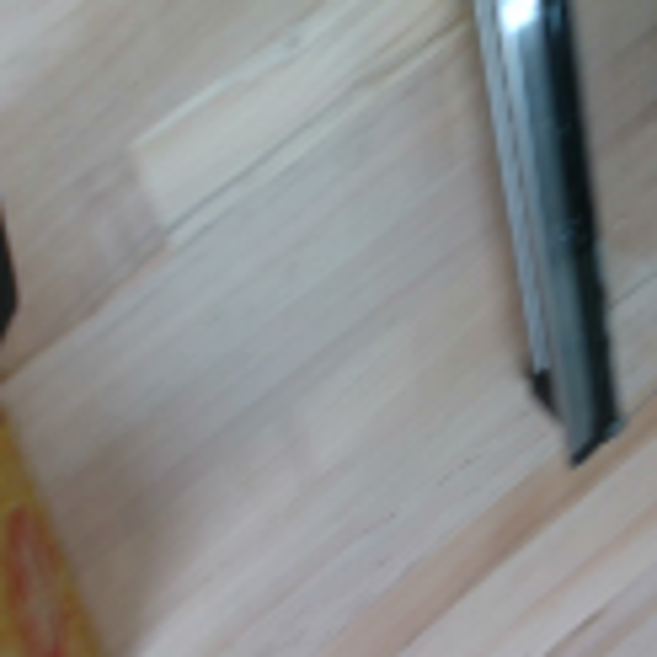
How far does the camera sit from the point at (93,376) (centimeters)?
25.3 cm.
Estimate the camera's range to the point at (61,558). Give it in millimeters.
270 mm.
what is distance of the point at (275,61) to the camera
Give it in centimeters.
23.9 cm.
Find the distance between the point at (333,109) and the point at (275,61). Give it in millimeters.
26 mm.
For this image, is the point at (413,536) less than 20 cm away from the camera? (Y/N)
N.
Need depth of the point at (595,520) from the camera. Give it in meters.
0.378 m.
